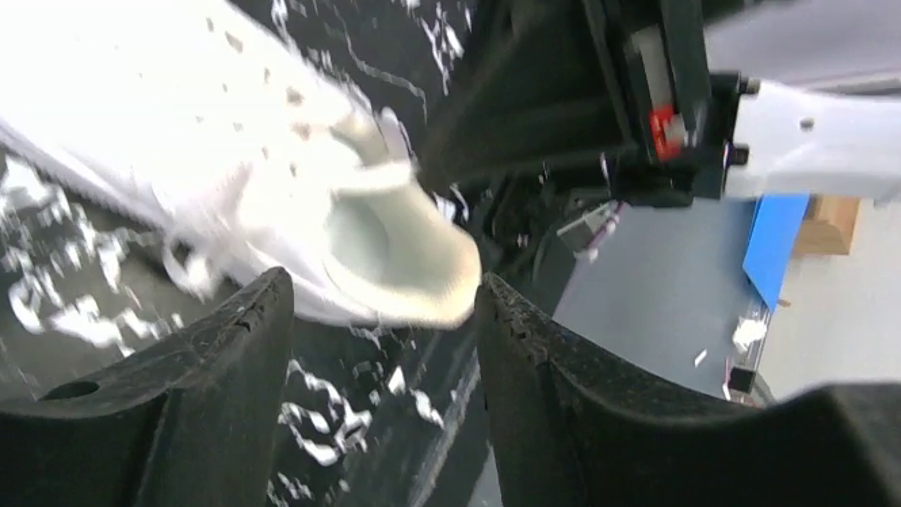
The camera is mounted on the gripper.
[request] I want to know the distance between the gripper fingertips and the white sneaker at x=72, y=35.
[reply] 153 mm
